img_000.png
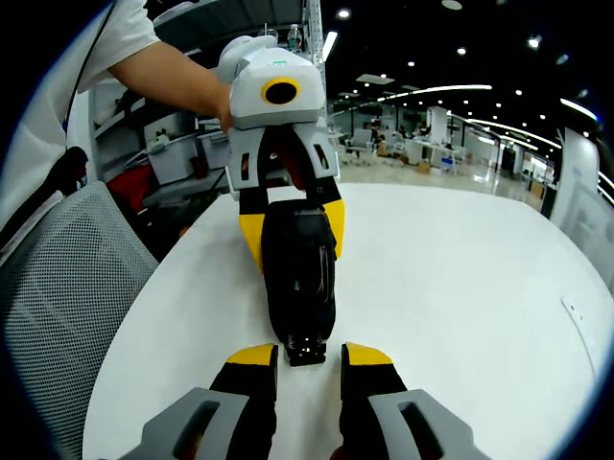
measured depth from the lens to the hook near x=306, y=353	123 millimetres.
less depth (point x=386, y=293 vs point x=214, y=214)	Point x=386, y=293.
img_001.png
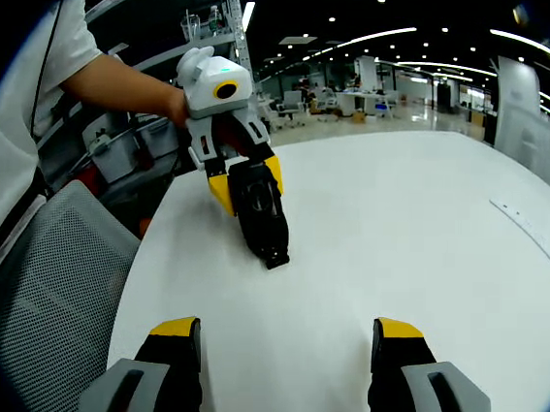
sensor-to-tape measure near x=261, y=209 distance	205 millimetres.
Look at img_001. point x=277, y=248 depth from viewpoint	207 millimetres.
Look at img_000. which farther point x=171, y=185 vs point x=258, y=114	Point x=171, y=185.
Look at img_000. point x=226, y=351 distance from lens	141 millimetres.
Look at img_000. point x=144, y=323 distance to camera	153 millimetres.
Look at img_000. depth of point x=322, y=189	180 millimetres.
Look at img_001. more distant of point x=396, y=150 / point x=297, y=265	Point x=396, y=150.
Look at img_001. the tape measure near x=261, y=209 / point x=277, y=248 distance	43 millimetres.
